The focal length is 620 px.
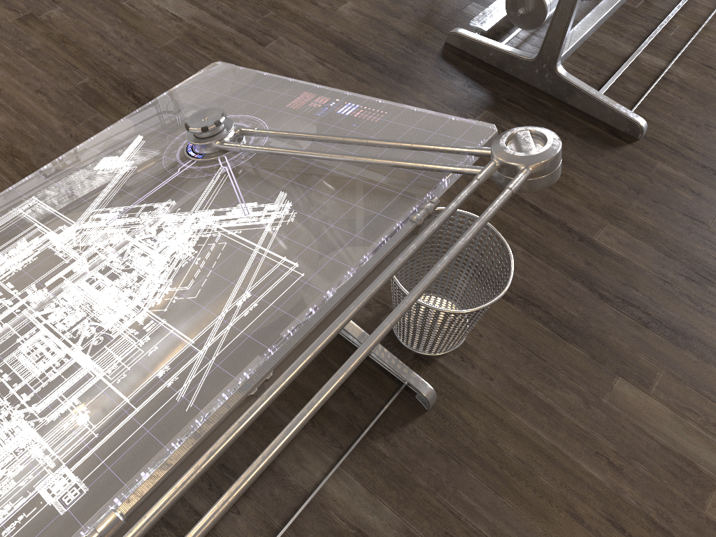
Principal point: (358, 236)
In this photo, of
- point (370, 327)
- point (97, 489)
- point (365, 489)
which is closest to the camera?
point (97, 489)

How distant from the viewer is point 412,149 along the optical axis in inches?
47.2

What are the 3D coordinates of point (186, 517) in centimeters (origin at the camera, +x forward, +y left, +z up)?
(161, 45, -73)

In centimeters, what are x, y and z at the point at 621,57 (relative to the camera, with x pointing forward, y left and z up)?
(291, -124, 84)

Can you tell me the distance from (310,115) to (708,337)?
4.98 ft

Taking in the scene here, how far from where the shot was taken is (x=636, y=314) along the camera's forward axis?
206 centimetres

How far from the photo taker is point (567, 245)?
7.27ft

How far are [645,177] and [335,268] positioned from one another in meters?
1.87

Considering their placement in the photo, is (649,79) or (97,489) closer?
(97,489)

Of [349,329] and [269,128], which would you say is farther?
[349,329]

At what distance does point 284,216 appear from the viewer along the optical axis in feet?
3.76

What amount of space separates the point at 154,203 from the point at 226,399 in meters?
0.55

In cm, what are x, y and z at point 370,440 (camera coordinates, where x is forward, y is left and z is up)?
(175, -3, -58)

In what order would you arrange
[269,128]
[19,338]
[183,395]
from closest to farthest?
[183,395], [19,338], [269,128]

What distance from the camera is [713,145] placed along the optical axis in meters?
2.58

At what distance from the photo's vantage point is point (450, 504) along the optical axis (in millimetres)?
1659

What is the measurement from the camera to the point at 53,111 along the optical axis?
249 cm

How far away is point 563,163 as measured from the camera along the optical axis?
2470 millimetres

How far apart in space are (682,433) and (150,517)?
65.2 inches

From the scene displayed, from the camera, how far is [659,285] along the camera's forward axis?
213 cm

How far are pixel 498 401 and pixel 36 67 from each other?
7.59 feet

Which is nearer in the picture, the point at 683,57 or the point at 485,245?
the point at 485,245

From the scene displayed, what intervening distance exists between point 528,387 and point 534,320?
0.78ft
